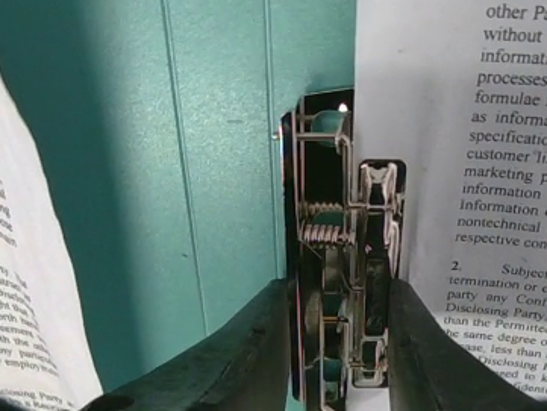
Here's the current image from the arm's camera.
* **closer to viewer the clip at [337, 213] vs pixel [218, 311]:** the clip at [337, 213]
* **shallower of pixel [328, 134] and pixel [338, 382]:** pixel [328, 134]
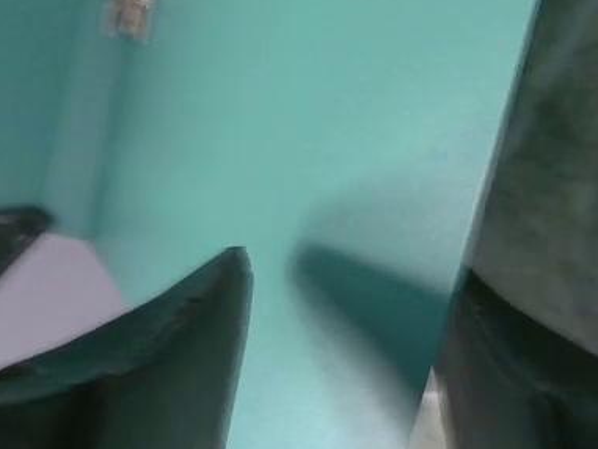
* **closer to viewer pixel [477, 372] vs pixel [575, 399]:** pixel [575, 399]
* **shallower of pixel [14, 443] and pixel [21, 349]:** pixel [14, 443]
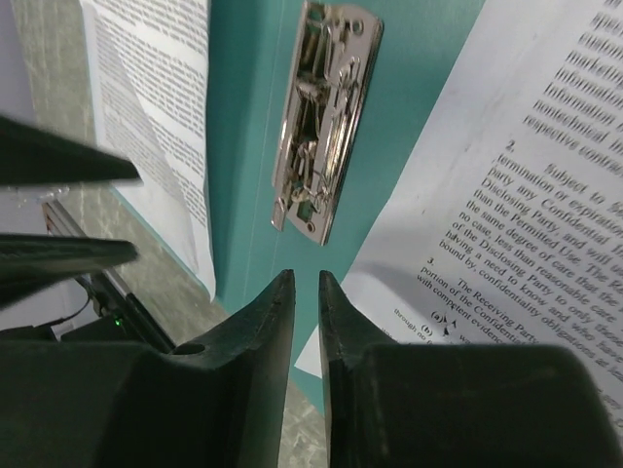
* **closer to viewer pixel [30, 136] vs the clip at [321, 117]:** pixel [30, 136]
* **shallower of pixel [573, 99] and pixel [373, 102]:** pixel [573, 99]
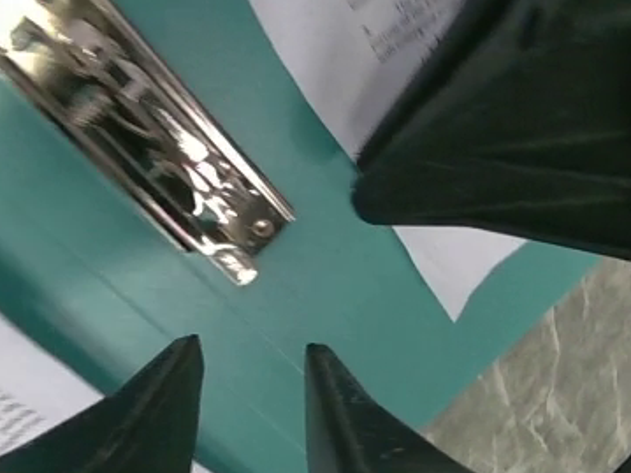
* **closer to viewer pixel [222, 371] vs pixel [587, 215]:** pixel [587, 215]
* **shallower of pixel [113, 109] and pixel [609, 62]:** pixel [609, 62]
